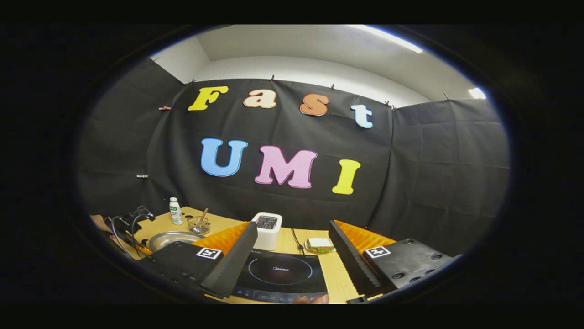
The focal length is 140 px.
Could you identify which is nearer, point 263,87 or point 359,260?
point 359,260

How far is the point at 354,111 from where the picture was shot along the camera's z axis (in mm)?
813

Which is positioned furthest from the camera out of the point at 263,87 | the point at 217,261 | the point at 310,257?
the point at 263,87

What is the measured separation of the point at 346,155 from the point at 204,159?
969 mm

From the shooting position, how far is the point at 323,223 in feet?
2.848

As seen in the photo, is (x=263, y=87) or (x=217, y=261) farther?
(x=263, y=87)

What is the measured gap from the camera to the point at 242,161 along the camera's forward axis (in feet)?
2.688

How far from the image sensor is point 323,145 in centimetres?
82.1

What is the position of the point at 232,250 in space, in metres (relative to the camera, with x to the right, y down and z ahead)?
(-0.044, 0.063, 0.079)

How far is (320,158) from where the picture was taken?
2.707ft

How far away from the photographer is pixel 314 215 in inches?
33.78

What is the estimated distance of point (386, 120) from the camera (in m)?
0.819

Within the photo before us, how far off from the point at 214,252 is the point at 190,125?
106.6cm

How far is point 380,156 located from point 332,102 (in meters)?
0.561

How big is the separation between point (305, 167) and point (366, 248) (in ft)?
2.479

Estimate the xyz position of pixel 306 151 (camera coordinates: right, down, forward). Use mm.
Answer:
(86, -159, 815)

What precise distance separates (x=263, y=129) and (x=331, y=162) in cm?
48.7

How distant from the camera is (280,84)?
0.777 m

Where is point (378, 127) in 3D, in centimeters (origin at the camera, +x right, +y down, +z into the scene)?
(65.4, -41.5, 82.5)

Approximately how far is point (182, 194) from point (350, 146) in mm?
1316

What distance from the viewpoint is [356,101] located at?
0.807 metres

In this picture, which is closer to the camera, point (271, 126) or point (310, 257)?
point (310, 257)

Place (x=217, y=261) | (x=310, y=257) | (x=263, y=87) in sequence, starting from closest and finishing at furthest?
1. (x=217, y=261)
2. (x=310, y=257)
3. (x=263, y=87)
